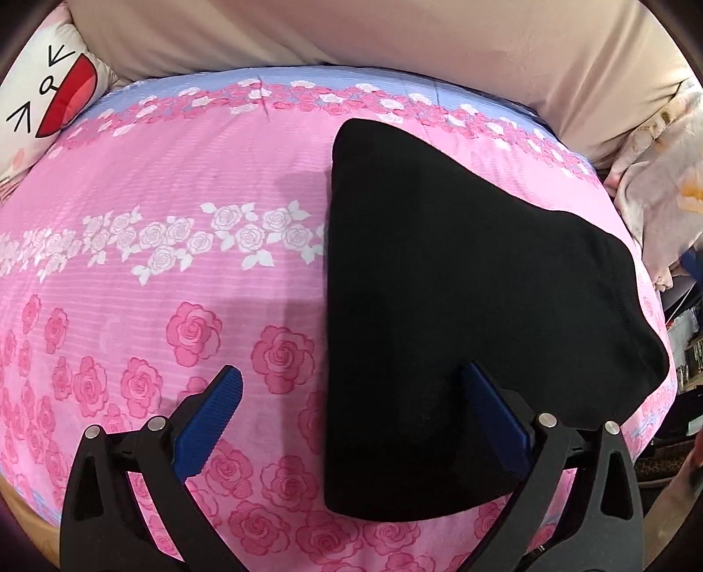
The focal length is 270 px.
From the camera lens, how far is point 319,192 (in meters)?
0.21

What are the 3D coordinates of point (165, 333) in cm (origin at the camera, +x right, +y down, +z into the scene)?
(-11.1, 2.8, 13.4)

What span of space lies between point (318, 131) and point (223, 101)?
167mm

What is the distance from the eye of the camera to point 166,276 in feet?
0.49

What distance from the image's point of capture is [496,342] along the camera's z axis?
13.9 cm

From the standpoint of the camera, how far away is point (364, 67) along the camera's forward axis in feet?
1.23

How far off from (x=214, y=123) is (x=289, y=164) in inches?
5.26

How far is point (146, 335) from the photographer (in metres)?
0.13

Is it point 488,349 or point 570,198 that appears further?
point 570,198

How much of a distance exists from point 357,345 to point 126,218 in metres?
0.22

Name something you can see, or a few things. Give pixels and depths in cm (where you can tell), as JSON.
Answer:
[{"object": "bedsheet", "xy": [175, 185], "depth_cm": 19.0}, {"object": "beige headboard", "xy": [395, 34]}, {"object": "black pants", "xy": [462, 281], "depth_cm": 15.0}, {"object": "cartoon-face pillow", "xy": [48, 88]}]

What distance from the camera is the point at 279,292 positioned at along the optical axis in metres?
0.16

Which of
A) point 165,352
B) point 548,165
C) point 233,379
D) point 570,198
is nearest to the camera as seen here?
point 233,379

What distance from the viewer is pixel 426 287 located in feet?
0.49

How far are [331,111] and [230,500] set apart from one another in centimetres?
38.0

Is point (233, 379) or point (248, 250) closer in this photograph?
point (233, 379)

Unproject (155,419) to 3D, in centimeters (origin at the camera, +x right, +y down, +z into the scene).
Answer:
(-6.3, 4.3, 6.3)

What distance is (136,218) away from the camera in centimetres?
16.8
